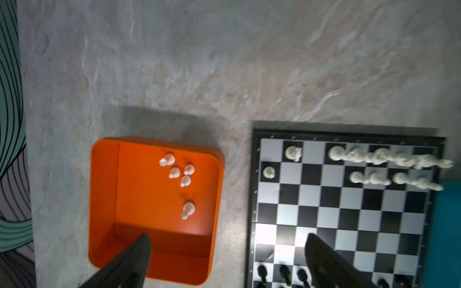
<question>Where would the orange tray @ (138, 200) land, bottom or top, once the image is given a quarter-turn counterclockwise?</question>
<answer>Bottom</answer>
<question>The orange tray @ (138, 200) would vanish from the frame earliest under a pan in which direction, left or right?</question>
<answer>Right</answer>
